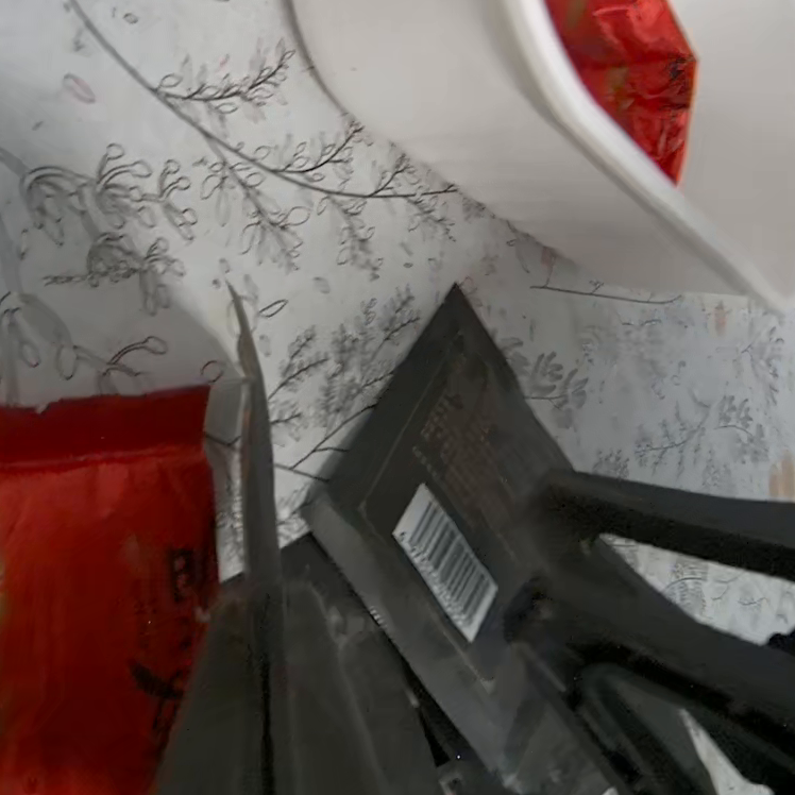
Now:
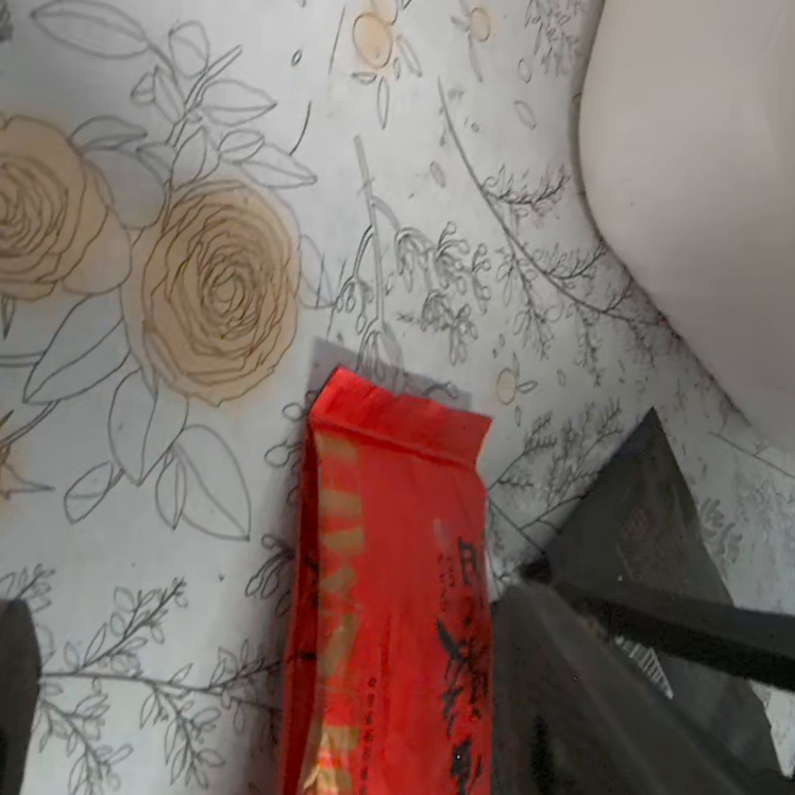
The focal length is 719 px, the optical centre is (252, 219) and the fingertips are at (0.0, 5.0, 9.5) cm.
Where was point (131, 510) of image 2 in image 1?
out of view
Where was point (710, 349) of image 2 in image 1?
[504, 206]
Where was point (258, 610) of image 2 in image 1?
out of view
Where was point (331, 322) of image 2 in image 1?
out of view
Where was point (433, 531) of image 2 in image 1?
[125, 555]
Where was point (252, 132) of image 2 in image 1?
out of view
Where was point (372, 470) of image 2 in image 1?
[21, 508]
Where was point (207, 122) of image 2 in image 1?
out of view
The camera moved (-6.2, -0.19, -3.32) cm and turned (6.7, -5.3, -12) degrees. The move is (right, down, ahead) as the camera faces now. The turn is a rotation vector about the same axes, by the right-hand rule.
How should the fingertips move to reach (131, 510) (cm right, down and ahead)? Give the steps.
In image 1: out of view, so can't triangulate
Estimated depth: about 12.2 cm
Right of the camera: about -2.1 cm
Down from the camera: about 4.6 cm
From the fingertips = (right, down, depth) - fingertips = (-2.1, 4.6, 12.2) - (0.0, 5.0, 9.5) = (-2.1, -0.4, 2.7) cm
Would closing now pinch that exact spot? no
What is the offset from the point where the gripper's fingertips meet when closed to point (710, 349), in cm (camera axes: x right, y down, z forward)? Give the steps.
In image 1: (504, 206)
Lens distortion: small
Corrected for the turn = (504, 206) rotated by (-6.7, 5.3, 12) degrees = (572, 353)
Parallax in x = 572 - 710 = -138 px
Pixels from centre = 572 - 252 = 320 px
Depth = (focal length * move right - pixels from centre * move ahead) / parallax = (719 * (-6.2) - 320 * (-3.32)) / (-138) = (-4457.8 - (-1062.4)) / (-138) = -3395.4 / (-138) = 24.6 cm
Right of the camera: about 15.7 cm
Down from the camera: about 4.2 cm
From the fingertips = (right, down, depth) - fingertips = (15.7, 4.2, 24.6) - (0.0, 5.0, 9.5) = (15.7, -0.8, 15.1) cm
Would closing now pinch that exact spot? no
